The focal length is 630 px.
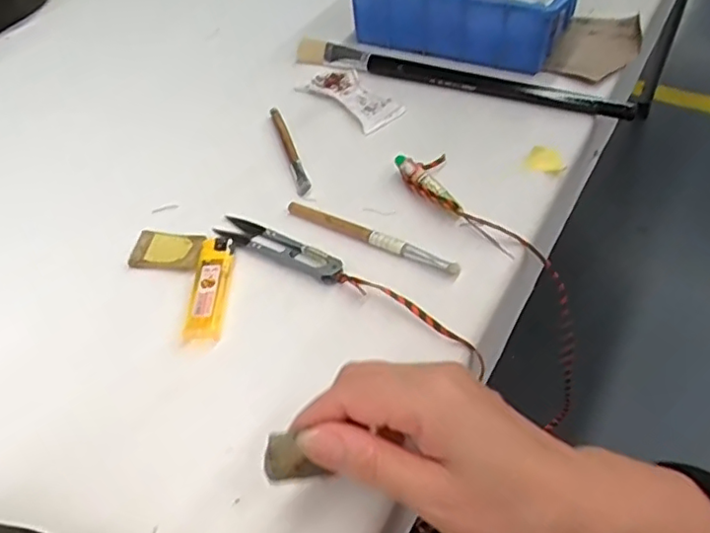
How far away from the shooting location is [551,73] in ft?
1.772

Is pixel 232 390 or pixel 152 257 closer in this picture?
pixel 232 390

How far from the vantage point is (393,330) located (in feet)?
1.217

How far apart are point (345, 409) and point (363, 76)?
378mm

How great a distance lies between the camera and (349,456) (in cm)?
25.9

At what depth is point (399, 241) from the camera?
0.410 m

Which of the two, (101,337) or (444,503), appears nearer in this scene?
(444,503)

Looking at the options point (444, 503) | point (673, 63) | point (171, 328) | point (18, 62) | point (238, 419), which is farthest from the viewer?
point (673, 63)

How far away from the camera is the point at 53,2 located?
717mm

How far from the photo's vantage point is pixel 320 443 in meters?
0.260

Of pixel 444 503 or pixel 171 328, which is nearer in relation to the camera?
pixel 444 503

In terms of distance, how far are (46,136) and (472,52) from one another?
0.393 metres

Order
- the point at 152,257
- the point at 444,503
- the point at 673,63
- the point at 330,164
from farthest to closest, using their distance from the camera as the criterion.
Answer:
the point at 673,63, the point at 330,164, the point at 152,257, the point at 444,503

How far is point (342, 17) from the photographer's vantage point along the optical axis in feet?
1.962

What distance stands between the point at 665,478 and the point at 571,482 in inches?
2.14

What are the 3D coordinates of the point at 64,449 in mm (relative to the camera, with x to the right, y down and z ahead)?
(-153, 96, 330)

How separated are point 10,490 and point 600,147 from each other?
525 mm

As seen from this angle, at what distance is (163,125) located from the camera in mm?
570

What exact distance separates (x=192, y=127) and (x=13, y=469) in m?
0.326

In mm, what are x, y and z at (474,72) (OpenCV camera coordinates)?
(107, -174, 562)

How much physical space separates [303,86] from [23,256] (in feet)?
0.883

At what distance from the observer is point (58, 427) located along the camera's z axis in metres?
0.340

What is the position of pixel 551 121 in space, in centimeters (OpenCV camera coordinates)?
(15.6, -11.5, 49.7)
